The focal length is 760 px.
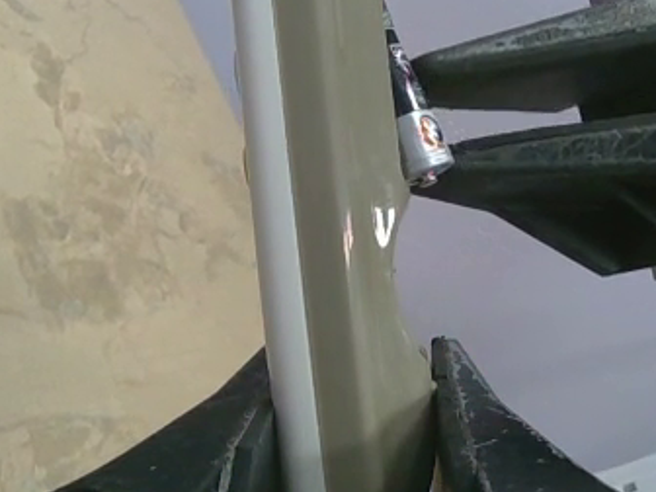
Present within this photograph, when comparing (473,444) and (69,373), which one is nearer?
(473,444)

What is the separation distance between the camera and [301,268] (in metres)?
0.102

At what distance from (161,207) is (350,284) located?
50.0 cm

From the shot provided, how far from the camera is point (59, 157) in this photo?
50.1 cm

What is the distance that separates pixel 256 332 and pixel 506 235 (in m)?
0.287

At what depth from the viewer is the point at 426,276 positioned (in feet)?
2.597

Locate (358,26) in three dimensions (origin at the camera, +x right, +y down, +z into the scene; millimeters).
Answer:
(4, -32, 109)

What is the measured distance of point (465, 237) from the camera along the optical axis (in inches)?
30.59

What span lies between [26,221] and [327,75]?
1.248ft

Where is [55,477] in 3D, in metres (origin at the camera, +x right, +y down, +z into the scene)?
(-0.128, 0.110, 0.378)

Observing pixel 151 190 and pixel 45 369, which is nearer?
pixel 45 369

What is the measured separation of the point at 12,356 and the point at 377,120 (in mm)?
330

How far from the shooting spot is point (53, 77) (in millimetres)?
537

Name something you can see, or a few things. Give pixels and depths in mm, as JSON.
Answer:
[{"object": "grey remote control", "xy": [311, 145], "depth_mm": 103}]

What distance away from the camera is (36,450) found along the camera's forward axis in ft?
1.231

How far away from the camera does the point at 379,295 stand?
4.18 inches

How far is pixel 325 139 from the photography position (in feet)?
0.337

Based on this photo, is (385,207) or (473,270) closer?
(385,207)
